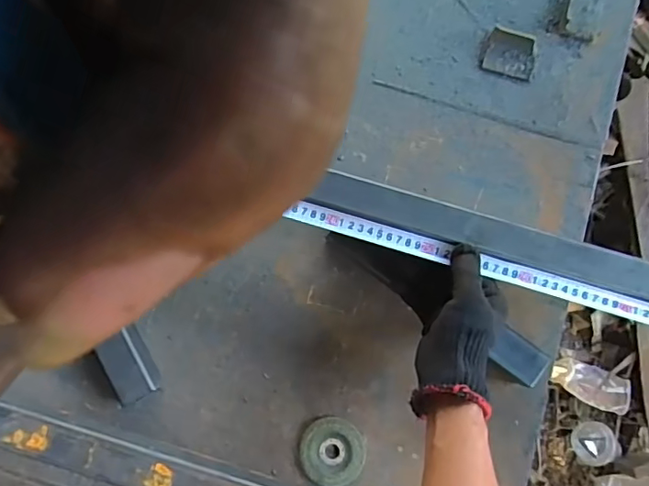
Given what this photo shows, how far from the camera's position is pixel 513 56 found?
0.636 m

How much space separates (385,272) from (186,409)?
270mm

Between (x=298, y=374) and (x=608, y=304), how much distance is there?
1.065ft

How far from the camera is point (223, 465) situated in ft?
1.661

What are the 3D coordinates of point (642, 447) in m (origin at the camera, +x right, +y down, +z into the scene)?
(0.728, 0.468, 1.221)

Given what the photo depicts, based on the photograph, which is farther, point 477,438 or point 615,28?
point 615,28

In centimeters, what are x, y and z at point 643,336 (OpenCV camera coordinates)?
(72.9, 21.5, 122.0)

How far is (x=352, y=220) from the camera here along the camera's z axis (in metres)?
0.532

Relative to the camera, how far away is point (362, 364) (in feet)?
1.965

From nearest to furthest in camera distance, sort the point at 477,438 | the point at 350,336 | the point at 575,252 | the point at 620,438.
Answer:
the point at 477,438 → the point at 575,252 → the point at 350,336 → the point at 620,438

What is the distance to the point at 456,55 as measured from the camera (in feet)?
2.113

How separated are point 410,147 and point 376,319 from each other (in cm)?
20.7

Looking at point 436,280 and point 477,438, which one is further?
point 436,280

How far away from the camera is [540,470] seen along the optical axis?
125.4 centimetres

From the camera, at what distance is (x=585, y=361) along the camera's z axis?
1269 millimetres

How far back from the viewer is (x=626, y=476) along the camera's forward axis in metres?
1.197

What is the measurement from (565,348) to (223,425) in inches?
38.94

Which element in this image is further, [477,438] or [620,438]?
[620,438]

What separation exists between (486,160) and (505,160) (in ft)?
0.071

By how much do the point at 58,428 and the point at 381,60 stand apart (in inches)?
20.94

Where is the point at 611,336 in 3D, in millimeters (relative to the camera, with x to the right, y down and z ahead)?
(681, 221, 1262)

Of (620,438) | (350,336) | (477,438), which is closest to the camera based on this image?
(477,438)

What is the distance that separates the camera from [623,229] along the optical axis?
121.1cm
